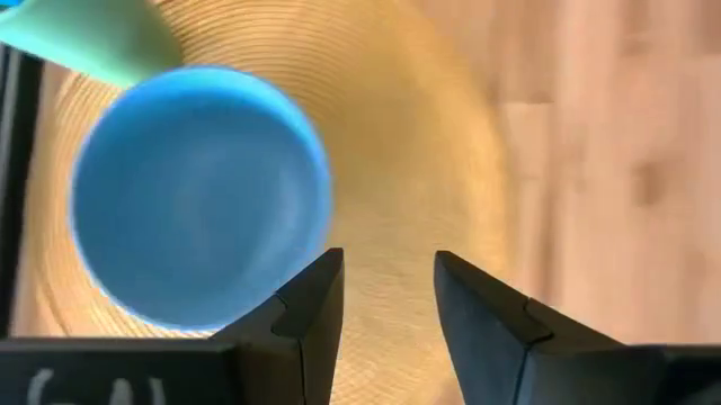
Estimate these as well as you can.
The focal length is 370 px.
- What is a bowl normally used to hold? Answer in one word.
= Food
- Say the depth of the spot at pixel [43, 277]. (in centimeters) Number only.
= 26.3
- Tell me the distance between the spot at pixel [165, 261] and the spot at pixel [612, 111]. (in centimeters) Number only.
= 32.2
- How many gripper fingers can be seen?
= There are two gripper fingers.
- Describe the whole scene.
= A blue bowl sits on a round, tan mat with a ridged texture, with a pale green object next to it at the upper left. The mat rests on a light wood-look surface. Two dark gripper fingers reach in from the bottom of the view.
